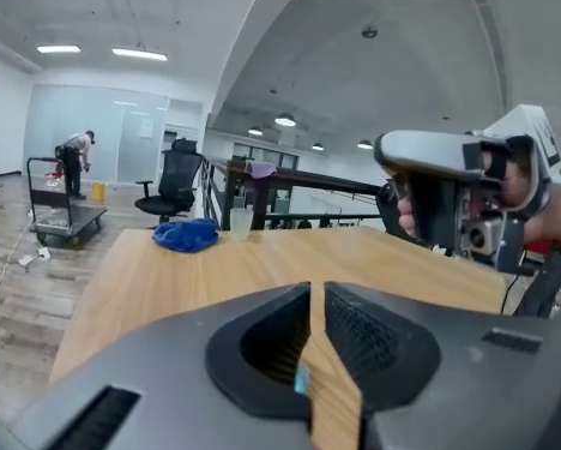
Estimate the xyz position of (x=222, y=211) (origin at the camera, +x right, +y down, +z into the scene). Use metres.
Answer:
(-0.265, -0.056, 0.828)

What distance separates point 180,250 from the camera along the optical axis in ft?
1.62

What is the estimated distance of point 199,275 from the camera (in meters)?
0.42

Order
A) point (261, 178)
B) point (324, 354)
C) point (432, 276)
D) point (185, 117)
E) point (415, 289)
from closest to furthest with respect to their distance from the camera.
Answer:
point (324, 354)
point (415, 289)
point (432, 276)
point (261, 178)
point (185, 117)

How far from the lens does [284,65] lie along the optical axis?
10.258 ft

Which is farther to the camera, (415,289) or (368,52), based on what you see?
(368,52)

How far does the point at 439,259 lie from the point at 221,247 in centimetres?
87.9

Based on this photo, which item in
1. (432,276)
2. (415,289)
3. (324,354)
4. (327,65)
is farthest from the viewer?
(327,65)

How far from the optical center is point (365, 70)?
2618mm

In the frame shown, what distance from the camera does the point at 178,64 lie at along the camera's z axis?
348.3 cm

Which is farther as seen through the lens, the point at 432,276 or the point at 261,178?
the point at 261,178

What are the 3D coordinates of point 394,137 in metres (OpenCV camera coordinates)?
(0.079, -0.061, 0.100)

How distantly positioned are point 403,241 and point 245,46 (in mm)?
2180

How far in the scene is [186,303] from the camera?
33.4 centimetres

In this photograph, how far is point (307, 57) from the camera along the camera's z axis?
2.69 meters

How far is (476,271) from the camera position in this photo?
0.49m

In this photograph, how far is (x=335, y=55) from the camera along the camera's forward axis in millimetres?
2468

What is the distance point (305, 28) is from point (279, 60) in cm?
115.0

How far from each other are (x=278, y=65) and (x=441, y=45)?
3.35m

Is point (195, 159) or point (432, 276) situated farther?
point (195, 159)

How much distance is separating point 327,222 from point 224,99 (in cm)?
345.9

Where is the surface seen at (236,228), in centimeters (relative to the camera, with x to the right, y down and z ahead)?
(-15.1, 1.4, 63.5)

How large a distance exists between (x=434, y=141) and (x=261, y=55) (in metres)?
4.54
